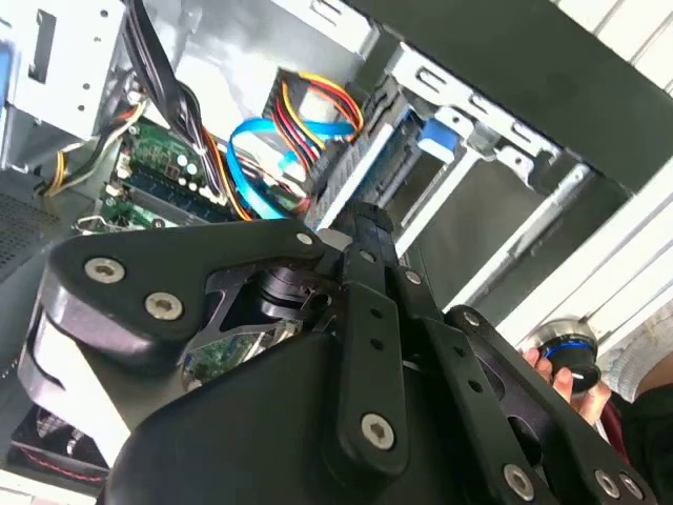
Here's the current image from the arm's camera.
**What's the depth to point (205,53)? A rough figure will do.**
31 cm

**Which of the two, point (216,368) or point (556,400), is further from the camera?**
Point (216,368)

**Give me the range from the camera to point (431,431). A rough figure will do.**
8 cm

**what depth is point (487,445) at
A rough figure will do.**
7 cm

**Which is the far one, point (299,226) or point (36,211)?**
Point (36,211)

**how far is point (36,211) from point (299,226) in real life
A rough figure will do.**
30 cm

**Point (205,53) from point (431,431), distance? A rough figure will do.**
32 cm

